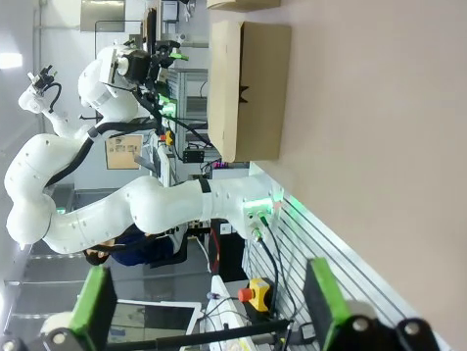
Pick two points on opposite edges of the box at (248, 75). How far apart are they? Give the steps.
Real size ≈ 25.2 cm
Endpoints: (244, 161), (251, 23)
Size in pixels = √((251 - 244)² + (161 - 23)²) = 138 px
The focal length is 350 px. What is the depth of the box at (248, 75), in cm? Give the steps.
Distance from the camera = focal length · real size / size in pixels = 350 · 25.2 / 138 = 63.9 cm
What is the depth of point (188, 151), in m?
2.46
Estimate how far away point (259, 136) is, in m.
0.64
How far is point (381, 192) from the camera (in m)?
0.36
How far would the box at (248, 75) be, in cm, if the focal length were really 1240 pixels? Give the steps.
Distance from the camera = focal length · real size / size in pixels = 1240 · 25.2 / 138 = 226.4 cm
